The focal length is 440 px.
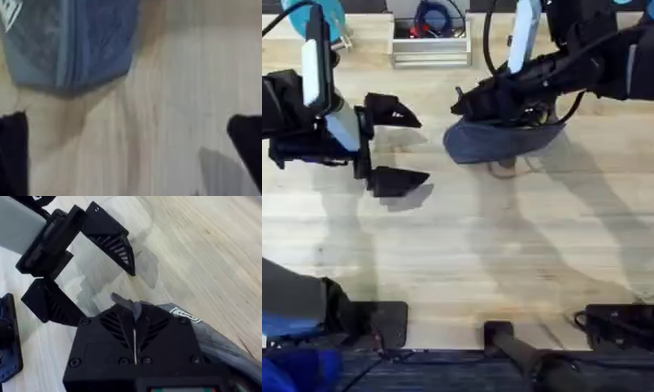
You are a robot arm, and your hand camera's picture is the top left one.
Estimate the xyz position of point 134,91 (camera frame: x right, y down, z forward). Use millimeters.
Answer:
(1, -4, 280)

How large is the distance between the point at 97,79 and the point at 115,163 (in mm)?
50

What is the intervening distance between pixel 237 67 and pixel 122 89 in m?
0.073

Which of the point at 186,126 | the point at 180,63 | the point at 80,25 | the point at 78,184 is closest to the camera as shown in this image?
the point at 80,25

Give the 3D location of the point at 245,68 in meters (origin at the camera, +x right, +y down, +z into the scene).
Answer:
(0.069, -0.019, 0.297)

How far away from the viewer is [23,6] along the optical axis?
0.768 feet

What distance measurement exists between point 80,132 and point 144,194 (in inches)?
1.97

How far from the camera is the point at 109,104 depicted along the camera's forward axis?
0.273 meters

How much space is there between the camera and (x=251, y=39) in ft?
1.011

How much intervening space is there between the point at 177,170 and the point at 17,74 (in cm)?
10.8

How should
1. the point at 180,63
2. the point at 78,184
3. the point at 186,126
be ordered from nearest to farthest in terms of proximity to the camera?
1. the point at 78,184
2. the point at 186,126
3. the point at 180,63

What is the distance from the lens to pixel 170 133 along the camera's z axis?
27.0 centimetres

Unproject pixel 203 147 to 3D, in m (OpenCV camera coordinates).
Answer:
(0.039, 0.028, 0.268)

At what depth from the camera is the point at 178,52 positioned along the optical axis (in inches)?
11.71

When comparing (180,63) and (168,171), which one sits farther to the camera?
(180,63)

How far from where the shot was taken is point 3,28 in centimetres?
25.8

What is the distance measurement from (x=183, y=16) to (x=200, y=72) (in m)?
0.044

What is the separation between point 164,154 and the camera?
263 mm

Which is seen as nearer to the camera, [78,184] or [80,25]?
[80,25]

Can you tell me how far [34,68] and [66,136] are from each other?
0.044 metres

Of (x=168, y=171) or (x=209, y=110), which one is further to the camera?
(x=209, y=110)

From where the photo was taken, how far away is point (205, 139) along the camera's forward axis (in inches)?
10.65

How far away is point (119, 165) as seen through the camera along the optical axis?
25.6 centimetres
